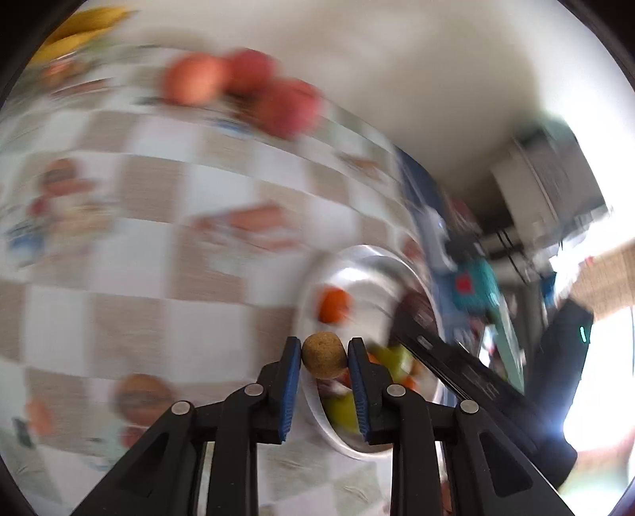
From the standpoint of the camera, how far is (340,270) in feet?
0.815

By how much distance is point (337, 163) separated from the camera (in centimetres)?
32.0

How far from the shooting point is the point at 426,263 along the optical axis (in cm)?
37.9

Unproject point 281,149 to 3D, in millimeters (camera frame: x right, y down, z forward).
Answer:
(-48, -156, 259)

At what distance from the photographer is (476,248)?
0.356m

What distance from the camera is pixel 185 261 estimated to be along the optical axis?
6.74 inches

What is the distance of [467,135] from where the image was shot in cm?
44.0

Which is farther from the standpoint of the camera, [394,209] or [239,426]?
[394,209]

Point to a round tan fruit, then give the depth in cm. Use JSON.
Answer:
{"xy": [325, 354], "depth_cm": 11.4}

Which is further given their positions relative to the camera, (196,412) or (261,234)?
(261,234)

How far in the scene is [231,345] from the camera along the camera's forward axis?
17.8 cm

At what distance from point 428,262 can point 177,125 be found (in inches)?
17.15

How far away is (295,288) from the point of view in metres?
0.229

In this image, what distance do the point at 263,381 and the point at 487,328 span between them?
42.9 centimetres

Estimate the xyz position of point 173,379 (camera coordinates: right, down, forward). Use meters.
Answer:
(-0.108, 0.073, 0.143)

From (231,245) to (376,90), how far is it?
40.1cm

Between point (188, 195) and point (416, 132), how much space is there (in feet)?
1.647

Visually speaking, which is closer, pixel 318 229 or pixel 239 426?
pixel 239 426
